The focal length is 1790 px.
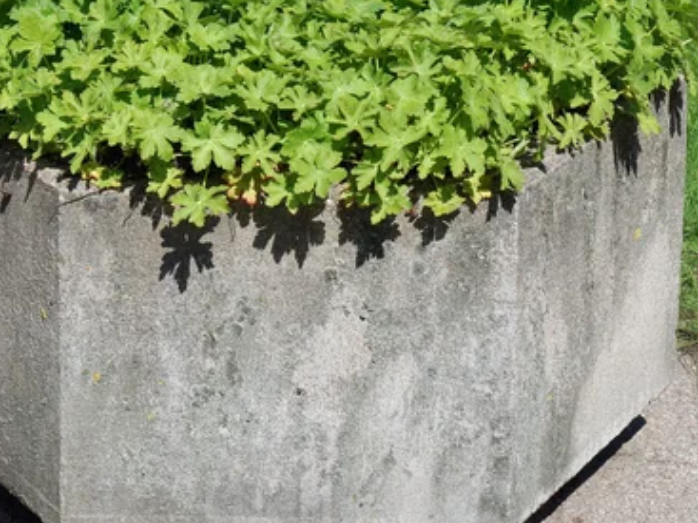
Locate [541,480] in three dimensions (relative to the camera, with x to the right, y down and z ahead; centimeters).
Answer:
(39, 45, 372)

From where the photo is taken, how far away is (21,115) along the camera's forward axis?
11.3 feet

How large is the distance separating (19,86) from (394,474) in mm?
1055

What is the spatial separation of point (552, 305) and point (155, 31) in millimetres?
955

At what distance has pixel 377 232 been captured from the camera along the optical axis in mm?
3371

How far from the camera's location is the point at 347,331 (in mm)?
3431

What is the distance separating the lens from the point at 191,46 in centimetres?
345

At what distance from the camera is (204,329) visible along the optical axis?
343 cm

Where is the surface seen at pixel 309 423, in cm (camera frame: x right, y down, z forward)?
(-8, 31, 350)

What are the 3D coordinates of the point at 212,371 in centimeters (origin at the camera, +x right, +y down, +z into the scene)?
(-26, 21, 346)

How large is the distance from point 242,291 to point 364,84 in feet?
1.49

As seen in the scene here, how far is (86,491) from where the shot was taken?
3.58 m

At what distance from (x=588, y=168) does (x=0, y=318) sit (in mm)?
1229

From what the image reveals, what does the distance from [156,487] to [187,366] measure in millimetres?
280

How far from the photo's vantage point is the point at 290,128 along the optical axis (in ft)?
11.0

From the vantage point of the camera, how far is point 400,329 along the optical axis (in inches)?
135

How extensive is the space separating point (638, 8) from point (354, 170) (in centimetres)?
86

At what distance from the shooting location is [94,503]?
3.59 m
